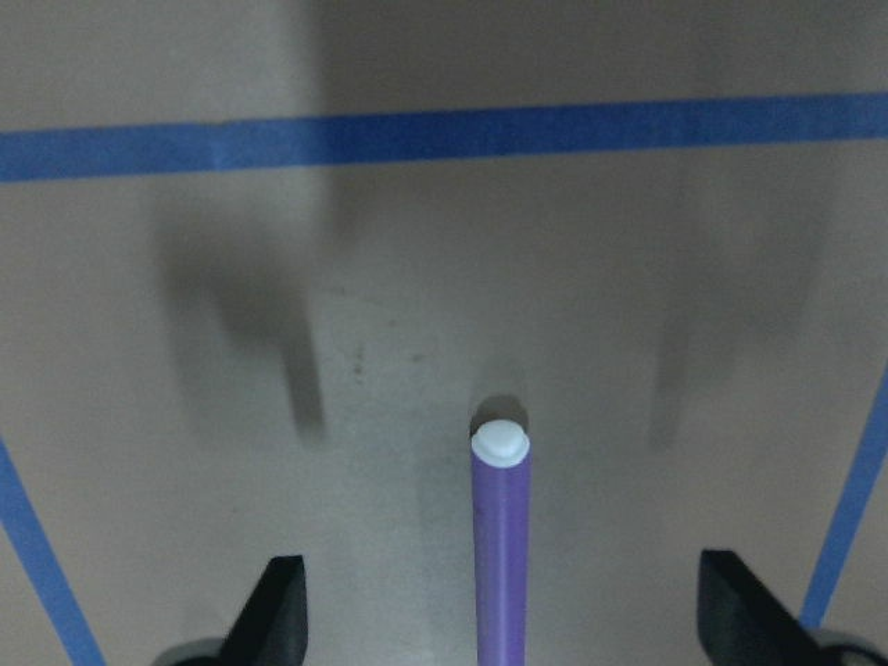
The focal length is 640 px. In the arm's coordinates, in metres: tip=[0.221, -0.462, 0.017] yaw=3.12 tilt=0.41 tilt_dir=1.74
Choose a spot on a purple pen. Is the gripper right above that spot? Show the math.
Purple pen: at (501, 444)
Spot straight below the gripper: (487, 512)
Gap right in the picture: about 0.003 m
Gap up in the picture: about 0.023 m
Picture right, in the arm's axes = (cos(yaw), sin(yaw)) = (cos(3.12), sin(3.12)) = (-1.000, 0.022)
Picture up, in the arm's axes = (-sin(yaw), cos(yaw)) = (-0.022, -1.000)
Move = gap right * picture right + gap up * picture up = 0.003 * (-1.000, 0.022) + 0.023 * (-0.022, -1.000) = (-0.004, -0.023) m
New position = tip + move = (0.221, -0.462) + (-0.004, -0.023) = (0.217, -0.485) m
Length of the move = sqrt((-0.004)^2 + (-0.023)^2) = 0.023 m
Lined up (within 0.02 m)? 0.023 >= 0.02, so no
